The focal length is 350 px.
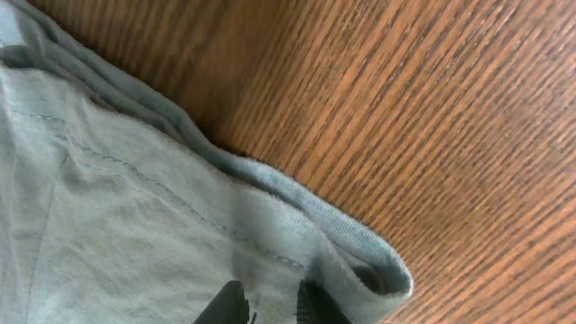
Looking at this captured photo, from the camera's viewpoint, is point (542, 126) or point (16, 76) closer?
point (542, 126)

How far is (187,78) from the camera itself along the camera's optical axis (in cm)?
8.7

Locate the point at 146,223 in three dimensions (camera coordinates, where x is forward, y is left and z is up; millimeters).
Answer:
(106, 44, -19)

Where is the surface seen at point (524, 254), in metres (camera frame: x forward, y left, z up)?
(0.074, -0.049, -0.019)

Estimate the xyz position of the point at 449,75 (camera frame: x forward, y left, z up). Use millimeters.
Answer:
(68, -31, 16)

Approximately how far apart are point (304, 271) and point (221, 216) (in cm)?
2.7

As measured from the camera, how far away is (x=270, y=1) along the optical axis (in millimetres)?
75

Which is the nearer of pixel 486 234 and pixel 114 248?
pixel 486 234

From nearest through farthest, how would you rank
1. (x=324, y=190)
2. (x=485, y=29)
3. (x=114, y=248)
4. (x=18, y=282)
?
(x=485, y=29), (x=324, y=190), (x=114, y=248), (x=18, y=282)

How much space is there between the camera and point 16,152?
0.119 metres

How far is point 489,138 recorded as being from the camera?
6.9 cm

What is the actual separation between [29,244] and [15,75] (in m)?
0.070

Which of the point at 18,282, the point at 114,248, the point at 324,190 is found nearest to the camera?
the point at 324,190

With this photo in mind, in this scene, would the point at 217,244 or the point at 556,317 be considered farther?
the point at 217,244

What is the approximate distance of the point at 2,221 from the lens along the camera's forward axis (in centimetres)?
13.7

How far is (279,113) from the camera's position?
3.23 inches

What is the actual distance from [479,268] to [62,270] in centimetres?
14.4

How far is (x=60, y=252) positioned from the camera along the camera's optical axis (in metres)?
0.129

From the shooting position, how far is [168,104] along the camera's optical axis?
0.091m

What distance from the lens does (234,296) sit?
3.15 inches

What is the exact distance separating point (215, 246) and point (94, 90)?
5.7 centimetres

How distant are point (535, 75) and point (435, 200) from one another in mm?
29

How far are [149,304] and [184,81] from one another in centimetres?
8.1
